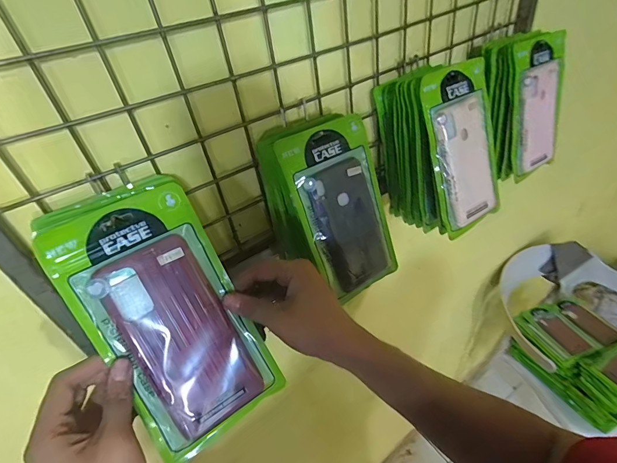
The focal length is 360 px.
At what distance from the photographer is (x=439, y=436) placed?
352mm

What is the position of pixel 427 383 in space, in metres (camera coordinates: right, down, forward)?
(0.118, 0.150, 0.345)

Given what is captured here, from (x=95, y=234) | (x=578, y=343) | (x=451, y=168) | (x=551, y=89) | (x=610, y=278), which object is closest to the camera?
(x=95, y=234)

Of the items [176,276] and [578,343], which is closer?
[176,276]

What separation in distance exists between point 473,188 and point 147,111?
15.63 inches

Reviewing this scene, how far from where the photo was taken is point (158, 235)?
308 millimetres

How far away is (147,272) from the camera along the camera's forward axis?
30.0 centimetres

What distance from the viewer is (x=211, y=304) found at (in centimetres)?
32.1

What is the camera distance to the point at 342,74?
1.491 ft

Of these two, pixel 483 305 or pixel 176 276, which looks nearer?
pixel 176 276

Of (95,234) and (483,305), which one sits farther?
(483,305)

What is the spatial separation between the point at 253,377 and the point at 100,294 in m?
0.14

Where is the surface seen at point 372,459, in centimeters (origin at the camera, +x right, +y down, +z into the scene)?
(22.0, 77.1, 119.8)

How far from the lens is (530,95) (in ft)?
1.67

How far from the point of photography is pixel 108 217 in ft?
0.98

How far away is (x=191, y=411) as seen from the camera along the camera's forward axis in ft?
1.00

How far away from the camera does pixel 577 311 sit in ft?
3.70

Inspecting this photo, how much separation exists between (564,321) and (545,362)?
0.22m

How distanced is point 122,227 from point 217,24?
20.5cm

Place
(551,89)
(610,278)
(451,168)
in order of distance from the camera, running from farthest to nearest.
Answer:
(610,278) > (551,89) > (451,168)

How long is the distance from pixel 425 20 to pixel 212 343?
485 millimetres

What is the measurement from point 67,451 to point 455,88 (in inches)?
19.74

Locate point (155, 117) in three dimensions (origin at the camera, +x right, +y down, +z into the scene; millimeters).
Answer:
(-147, -111, 359)
